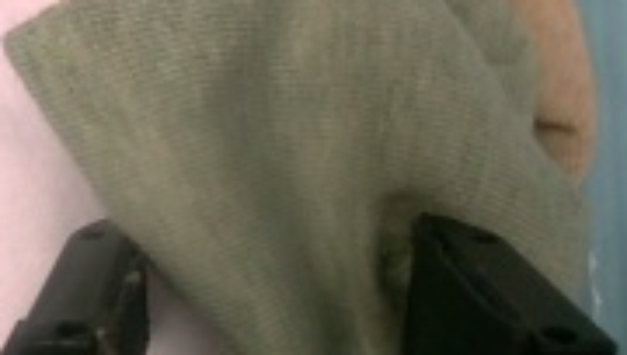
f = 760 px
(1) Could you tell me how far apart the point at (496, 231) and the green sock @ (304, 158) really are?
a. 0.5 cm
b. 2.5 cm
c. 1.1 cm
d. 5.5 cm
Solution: b
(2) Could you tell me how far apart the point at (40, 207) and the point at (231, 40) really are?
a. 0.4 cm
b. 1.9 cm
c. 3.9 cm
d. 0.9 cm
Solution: c
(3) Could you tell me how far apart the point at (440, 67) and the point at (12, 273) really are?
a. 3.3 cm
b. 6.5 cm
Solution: b
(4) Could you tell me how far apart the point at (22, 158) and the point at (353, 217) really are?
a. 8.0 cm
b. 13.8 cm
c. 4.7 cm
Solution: c
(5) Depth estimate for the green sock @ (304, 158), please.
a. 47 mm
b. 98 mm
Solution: b
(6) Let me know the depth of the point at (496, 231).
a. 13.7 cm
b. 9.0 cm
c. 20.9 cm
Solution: b
